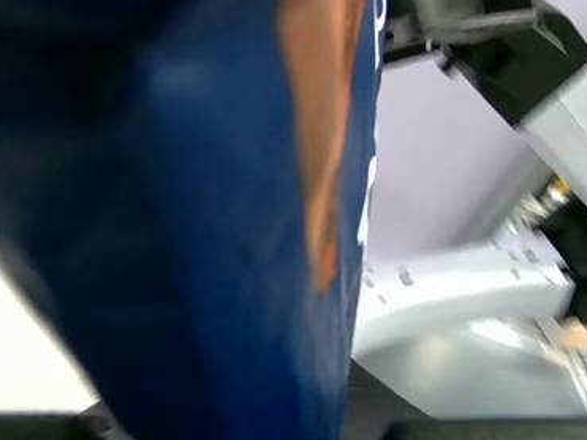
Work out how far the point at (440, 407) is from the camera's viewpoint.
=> 0.678 m
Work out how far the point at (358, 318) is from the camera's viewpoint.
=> 0.457 m
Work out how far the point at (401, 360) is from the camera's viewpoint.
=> 0.712 m
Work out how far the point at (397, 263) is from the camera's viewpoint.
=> 0.493 m
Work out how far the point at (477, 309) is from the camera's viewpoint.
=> 0.480 m
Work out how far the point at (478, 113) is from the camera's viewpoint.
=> 0.713 m
